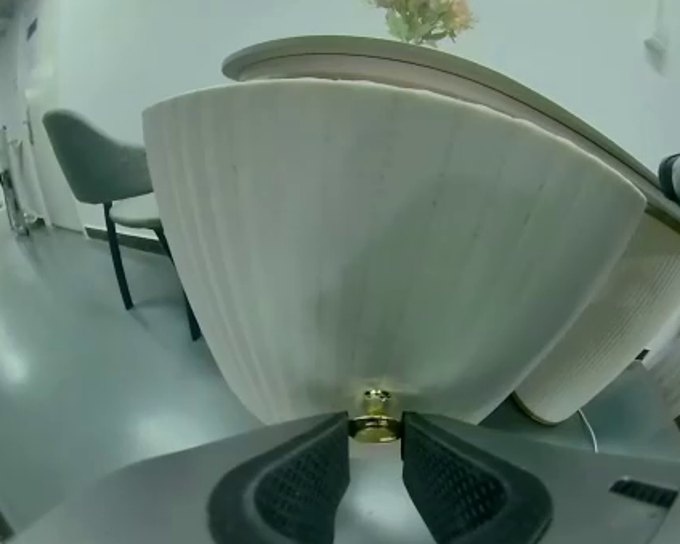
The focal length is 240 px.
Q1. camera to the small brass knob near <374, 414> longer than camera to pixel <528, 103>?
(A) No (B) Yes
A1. A

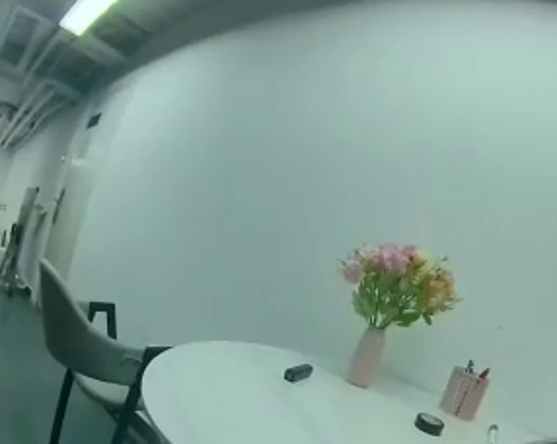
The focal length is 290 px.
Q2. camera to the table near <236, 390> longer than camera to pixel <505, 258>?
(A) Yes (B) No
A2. B

